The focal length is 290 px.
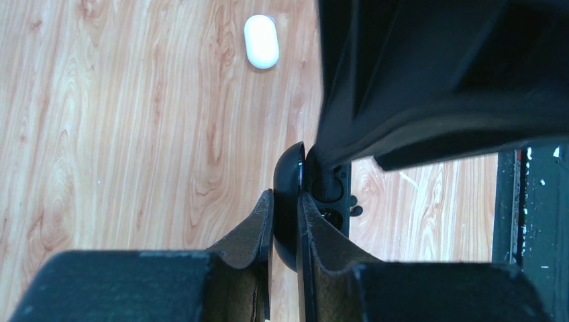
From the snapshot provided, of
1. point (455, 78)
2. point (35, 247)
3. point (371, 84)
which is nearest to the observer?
point (455, 78)

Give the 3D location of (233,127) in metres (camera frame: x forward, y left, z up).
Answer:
(0.369, 0.072, 0.047)

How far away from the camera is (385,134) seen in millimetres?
75

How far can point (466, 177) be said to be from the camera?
36.7cm

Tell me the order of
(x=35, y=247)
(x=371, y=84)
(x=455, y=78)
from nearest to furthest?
(x=455, y=78) < (x=371, y=84) < (x=35, y=247)

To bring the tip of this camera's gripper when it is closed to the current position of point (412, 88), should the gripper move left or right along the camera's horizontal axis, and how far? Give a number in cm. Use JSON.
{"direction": "right", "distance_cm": 3.0}

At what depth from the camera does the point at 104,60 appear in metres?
0.374

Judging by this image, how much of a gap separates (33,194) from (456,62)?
0.471 m

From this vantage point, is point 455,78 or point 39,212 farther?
point 39,212

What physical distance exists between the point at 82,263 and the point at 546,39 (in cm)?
7.2

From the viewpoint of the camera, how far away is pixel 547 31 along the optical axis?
4.5 centimetres

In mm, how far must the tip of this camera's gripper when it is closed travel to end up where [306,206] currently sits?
31

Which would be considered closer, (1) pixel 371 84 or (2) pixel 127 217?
(1) pixel 371 84

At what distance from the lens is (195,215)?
1.184 ft

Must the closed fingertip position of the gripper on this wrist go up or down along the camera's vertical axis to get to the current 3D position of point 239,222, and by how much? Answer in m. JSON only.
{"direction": "down", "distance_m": 0.055}

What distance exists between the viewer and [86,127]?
367 mm

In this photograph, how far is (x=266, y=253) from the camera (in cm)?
8.1

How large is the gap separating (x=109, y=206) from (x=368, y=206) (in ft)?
1.065

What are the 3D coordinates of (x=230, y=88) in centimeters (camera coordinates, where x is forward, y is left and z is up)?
(37.3, 7.6, 9.7)

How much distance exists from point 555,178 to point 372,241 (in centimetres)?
25.1

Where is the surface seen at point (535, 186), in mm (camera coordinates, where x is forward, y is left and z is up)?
(367, -315, -29)

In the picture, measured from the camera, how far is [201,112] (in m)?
0.370

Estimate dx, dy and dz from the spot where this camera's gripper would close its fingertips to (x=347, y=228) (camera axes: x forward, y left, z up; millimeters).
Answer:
(4, -32, -17)

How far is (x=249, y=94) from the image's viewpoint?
372 millimetres

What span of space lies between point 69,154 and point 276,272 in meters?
0.301

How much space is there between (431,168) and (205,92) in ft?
1.001
